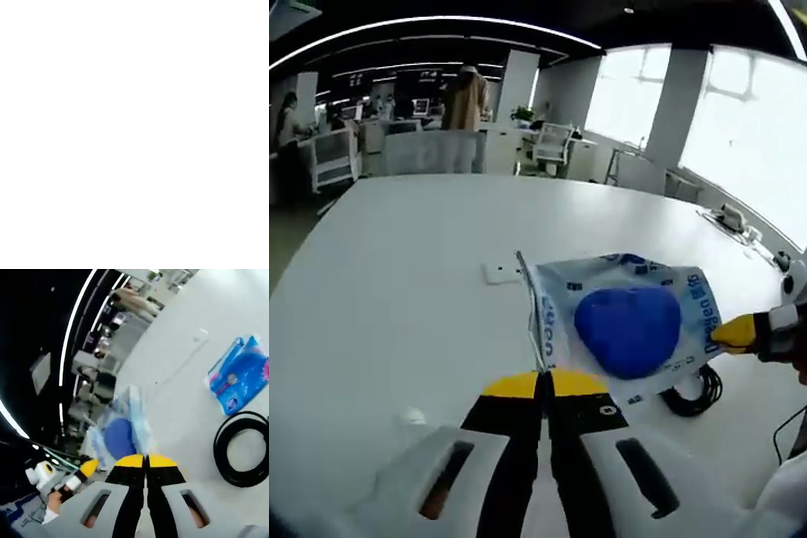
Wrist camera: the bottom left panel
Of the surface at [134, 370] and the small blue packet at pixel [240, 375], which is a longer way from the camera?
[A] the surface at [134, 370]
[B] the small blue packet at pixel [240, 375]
A
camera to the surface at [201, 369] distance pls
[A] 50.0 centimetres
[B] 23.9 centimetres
B
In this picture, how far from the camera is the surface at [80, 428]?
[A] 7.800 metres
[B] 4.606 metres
B
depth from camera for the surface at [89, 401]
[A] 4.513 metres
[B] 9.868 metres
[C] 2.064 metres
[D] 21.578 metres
A
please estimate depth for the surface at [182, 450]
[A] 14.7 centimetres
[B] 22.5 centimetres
B
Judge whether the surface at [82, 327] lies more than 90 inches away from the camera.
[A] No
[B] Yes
B
